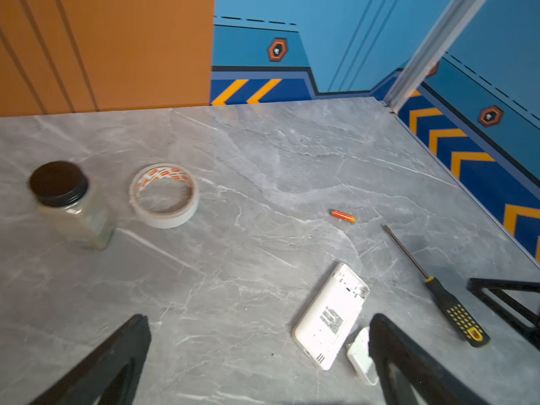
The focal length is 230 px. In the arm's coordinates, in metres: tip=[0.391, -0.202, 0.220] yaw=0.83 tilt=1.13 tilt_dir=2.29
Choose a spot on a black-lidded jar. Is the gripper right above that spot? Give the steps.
Black-lidded jar: pixel (70, 204)
Spot straight below the gripper: (214, 364)
Error right in the image ≈ -0.155 m
Error up in the image ≈ 0.110 m
Image right, in the arm's axes = (cos(yaw), sin(yaw)) = (cos(0.83), sin(0.83)) = (0.675, 0.738)
Image up, in the arm's axes = (-sin(yaw), cos(yaw)) = (-0.738, 0.675)
Move = error right × image right + error up × image up = -0.155 × (0.675, 0.738) + 0.110 × (-0.738, 0.675) = (-0.186, -0.040) m
New position = tip + move = (0.391, -0.202) + (-0.186, -0.040) = (0.205, -0.242) m
Distance to move = √((-0.186)² + (-0.040)²) = 0.190 m
Lined up (within 0.02 m)? 0.190 ≥ 0.02, so no
